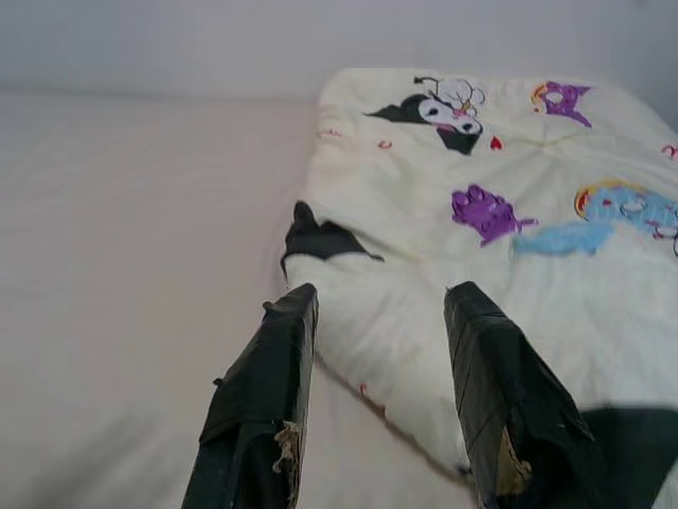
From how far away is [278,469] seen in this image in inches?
2.50

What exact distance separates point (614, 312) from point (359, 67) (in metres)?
0.72

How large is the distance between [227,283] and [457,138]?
421mm

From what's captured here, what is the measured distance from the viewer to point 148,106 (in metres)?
0.90

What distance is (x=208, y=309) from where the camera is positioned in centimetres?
46.7

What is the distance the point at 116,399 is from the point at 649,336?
423 millimetres

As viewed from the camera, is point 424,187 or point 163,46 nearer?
point 424,187

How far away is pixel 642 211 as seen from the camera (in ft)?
1.78

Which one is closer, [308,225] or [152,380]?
[152,380]

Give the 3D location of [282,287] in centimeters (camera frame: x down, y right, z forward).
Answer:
(4.1, -6.4, 48.9)

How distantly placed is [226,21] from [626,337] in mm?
862

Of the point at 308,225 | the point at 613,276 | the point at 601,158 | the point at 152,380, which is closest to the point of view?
the point at 613,276

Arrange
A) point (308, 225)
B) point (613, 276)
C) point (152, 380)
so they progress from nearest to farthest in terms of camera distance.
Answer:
point (613, 276) → point (152, 380) → point (308, 225)

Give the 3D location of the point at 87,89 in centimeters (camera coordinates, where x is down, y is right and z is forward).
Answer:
(-36.6, -56.7, 96.5)

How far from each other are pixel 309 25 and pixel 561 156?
0.52m

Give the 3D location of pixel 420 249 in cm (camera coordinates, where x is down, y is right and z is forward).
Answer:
(-0.2, 9.0, 47.8)

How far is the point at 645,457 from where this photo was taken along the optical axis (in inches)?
9.14

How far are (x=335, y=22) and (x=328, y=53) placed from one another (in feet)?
0.19

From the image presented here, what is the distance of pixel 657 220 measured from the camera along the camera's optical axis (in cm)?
53.0

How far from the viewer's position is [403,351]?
0.33 metres

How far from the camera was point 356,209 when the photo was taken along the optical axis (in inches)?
20.33

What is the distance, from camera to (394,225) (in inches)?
19.79

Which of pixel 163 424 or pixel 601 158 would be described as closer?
pixel 163 424
